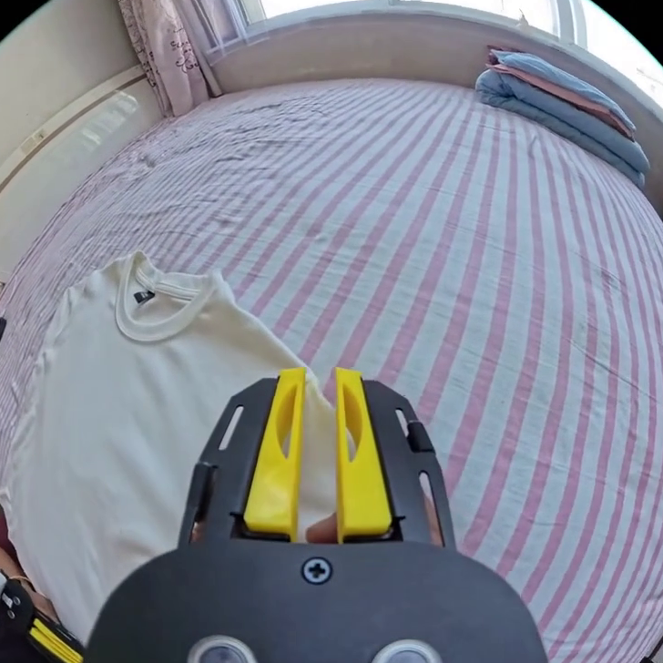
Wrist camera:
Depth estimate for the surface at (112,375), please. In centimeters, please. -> Approx. 27.6 cm.
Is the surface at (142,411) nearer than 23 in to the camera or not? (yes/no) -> Yes.
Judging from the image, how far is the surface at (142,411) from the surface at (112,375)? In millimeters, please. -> Approx. 100 mm.
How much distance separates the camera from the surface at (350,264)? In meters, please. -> Approx. 0.300 m.
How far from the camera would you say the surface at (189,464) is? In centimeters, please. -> Approx. 20.1 cm.
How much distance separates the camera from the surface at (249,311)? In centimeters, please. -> Approx. 29.0 cm.
